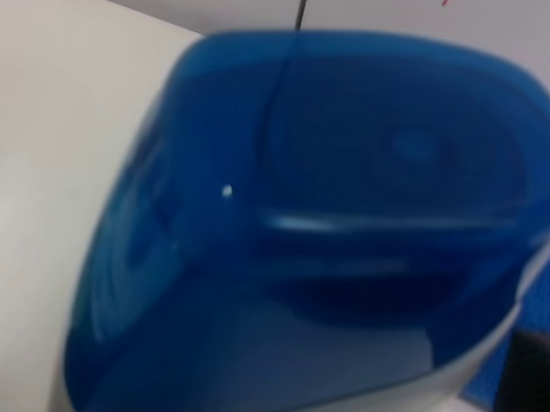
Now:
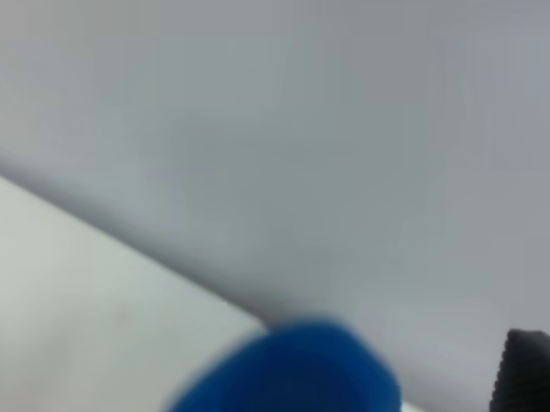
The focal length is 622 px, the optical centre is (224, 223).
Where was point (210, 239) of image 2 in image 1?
out of view
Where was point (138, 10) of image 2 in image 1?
out of view
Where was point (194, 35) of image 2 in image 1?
out of view
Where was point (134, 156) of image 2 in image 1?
out of view
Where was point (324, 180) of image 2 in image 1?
out of view
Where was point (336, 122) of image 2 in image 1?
out of view
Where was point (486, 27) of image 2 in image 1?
out of view
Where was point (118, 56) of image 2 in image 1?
out of view
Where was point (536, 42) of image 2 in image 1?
out of view
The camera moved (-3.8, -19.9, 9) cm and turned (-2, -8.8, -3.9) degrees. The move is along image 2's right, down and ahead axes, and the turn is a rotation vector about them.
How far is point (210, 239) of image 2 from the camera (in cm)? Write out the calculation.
Match in image 1: out of view, so can't triangulate
Depth ≈ 30.2 cm
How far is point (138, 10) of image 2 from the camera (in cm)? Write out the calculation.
Match in image 1: out of view, so can't triangulate
Depth ≈ 22.0 cm
